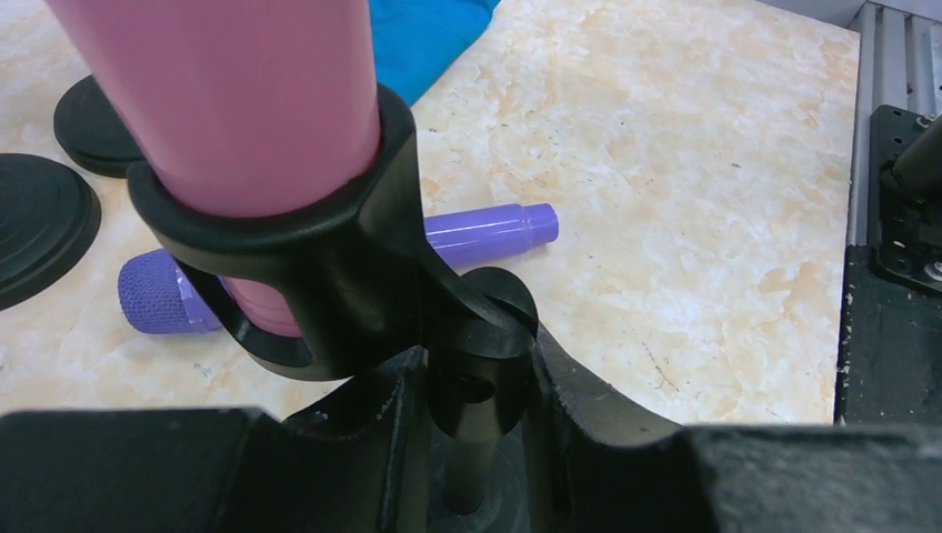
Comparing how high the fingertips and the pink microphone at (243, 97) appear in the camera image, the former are lower.
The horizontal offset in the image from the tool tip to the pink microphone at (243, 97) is 2.7 centimetres to the left.
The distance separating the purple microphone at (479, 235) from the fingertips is 13.4 centimetres.
